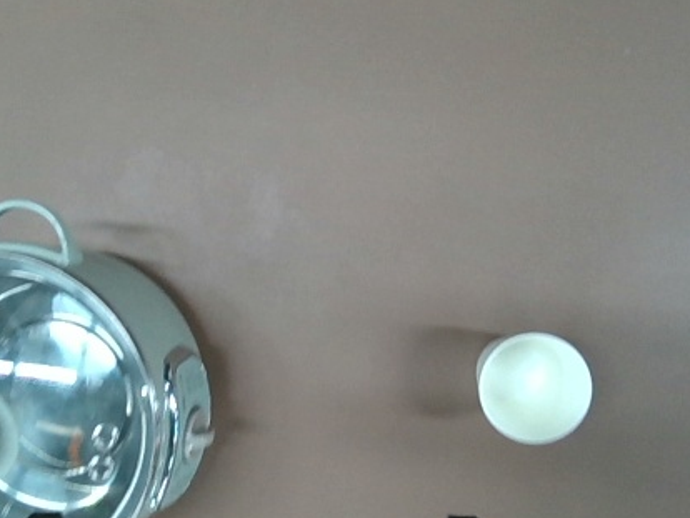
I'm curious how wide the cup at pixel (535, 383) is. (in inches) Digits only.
3.0
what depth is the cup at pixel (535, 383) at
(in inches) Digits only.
18.4
